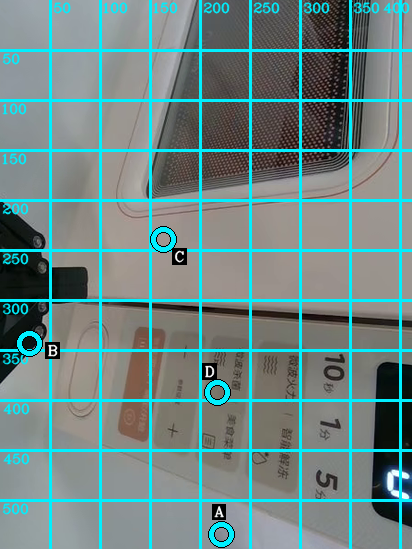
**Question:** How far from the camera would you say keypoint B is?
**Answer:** Roughly 13.2 cm from the viewpoint.

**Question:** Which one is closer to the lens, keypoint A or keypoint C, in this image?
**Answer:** Should be keypoint C.

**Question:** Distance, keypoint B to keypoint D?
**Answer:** That's roughly 8.6 cm.

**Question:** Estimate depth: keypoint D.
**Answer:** 17.2 cm, roughly.

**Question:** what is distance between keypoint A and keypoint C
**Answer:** That's roughly 41.5 cm.

